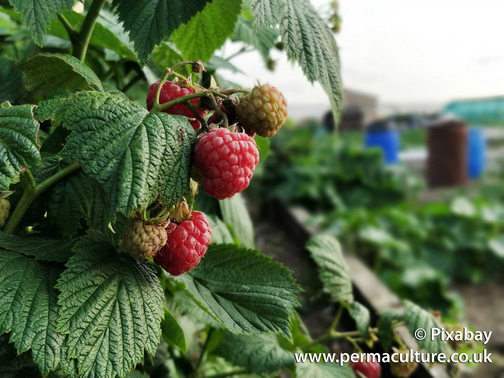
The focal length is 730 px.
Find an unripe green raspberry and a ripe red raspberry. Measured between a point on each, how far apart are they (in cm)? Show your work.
Unripe green raspberry: at (262, 110), depth: about 23.4 cm
Ripe red raspberry: at (225, 162), depth: about 22.7 cm
Offset across the image: about 2.0 cm
Depth offset = 23.4 - 22.7 = 0.7 cm
Total distance = sqrt(offset across the image^2 + depth offset^2) = sqrt(2.0^2 + 0.7^2) = 2.1 cm
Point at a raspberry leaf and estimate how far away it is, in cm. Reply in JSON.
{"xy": [127, 149], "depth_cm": 22.6}
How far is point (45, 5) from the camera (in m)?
0.255
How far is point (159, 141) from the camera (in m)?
0.227
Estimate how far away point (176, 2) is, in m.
0.262
